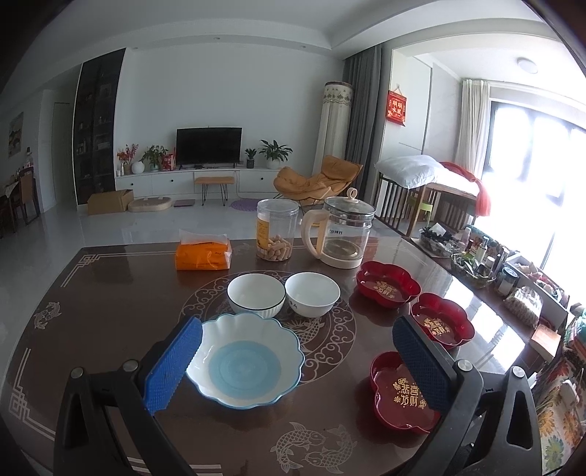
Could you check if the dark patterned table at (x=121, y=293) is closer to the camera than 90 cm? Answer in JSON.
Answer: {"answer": true}
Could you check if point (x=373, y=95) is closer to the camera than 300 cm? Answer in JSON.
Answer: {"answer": true}
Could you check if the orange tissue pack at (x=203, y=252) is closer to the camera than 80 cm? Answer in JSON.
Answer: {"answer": true}
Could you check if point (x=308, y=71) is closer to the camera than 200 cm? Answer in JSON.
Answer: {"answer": false}
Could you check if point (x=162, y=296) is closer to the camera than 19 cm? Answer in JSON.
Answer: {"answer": false}
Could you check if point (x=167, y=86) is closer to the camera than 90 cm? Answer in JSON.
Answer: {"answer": false}
